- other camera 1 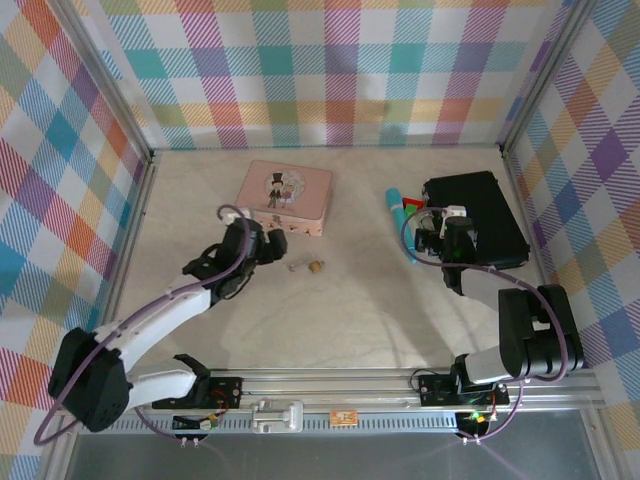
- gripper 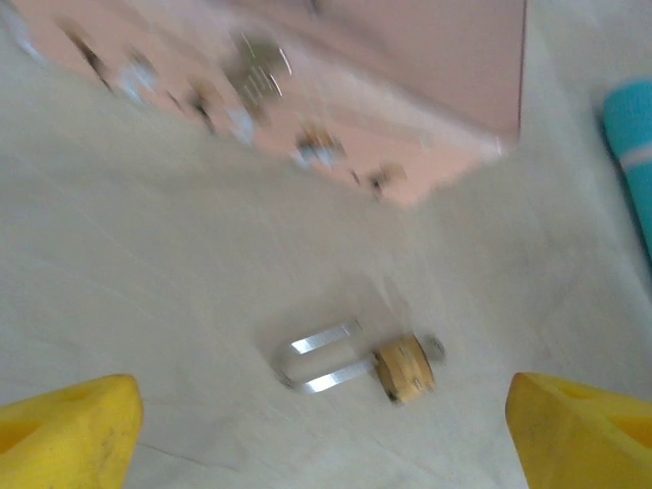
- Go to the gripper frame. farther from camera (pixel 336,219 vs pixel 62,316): Pixel 336,219.
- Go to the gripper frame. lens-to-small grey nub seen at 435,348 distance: 236 mm.
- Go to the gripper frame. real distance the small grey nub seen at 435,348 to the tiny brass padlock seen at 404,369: 35 mm.
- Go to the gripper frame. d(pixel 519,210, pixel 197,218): 228 mm.
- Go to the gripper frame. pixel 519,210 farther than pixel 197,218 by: 86 mm.
